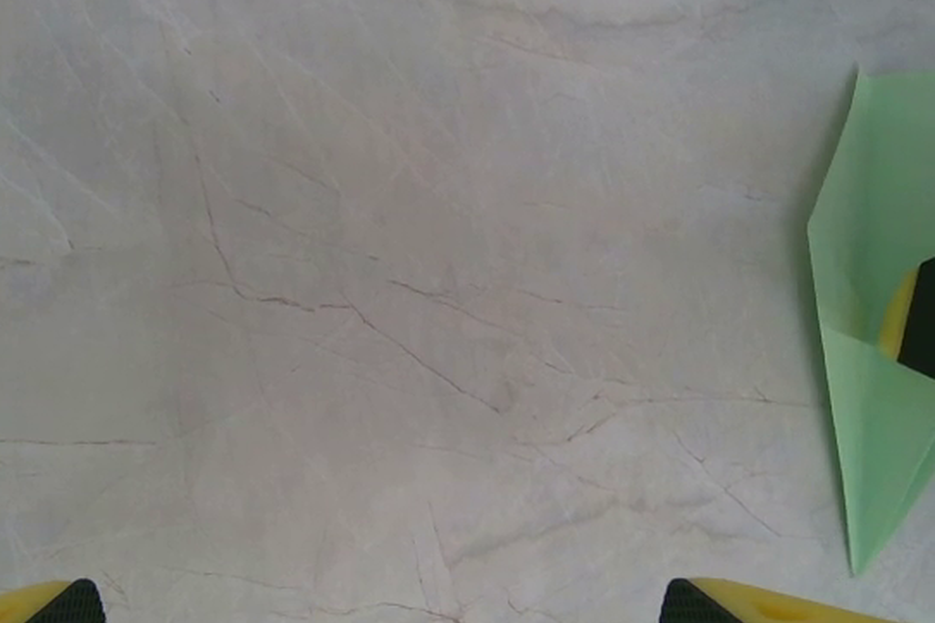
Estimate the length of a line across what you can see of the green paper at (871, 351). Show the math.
Physical size ~ 20.7 cm
Edges: (871, 78), (871, 560)
Size in pixels = 560 - 78 = 482 px
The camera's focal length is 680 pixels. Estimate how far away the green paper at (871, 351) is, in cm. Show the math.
Distance from the camera = focal length * physical size / size in pixels = 680 * 20.7 / 482 = 29.2 cm
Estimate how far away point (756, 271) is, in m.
0.263
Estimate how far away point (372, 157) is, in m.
0.219
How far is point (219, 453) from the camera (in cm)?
19.4
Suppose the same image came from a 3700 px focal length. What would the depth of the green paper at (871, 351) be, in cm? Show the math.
Distance from the camera = focal length * physical size / size in pixels = 3700 * 20.7 / 482 = 158.9 cm
